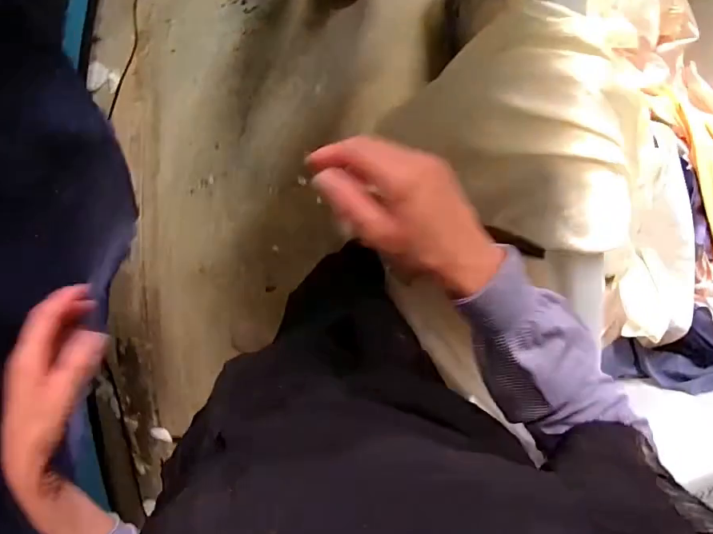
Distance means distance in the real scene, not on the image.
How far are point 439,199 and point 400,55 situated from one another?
104.7cm

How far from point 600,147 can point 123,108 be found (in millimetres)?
1128

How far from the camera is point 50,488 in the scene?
274 mm

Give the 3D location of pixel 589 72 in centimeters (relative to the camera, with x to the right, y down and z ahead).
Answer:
(22.3, -18.9, 41.0)

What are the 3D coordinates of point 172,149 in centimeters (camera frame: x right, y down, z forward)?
(-47.3, -29.6, 116.8)

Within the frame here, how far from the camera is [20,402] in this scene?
0.27 m

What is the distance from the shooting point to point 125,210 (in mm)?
778

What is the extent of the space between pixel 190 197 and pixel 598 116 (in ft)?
3.30

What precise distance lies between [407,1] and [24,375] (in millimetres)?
1248

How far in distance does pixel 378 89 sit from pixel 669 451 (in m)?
1.06

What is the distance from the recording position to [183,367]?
121.6 centimetres

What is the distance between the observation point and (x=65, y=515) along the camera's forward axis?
0.27 m

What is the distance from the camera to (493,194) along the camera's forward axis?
534mm

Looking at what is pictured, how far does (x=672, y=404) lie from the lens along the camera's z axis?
71.1 cm

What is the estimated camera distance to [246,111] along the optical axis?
119.8 cm

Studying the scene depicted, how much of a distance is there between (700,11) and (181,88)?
4.258 feet

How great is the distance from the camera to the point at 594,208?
439 millimetres

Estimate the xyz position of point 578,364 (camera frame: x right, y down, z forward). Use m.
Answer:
(0.158, 0.071, 0.322)
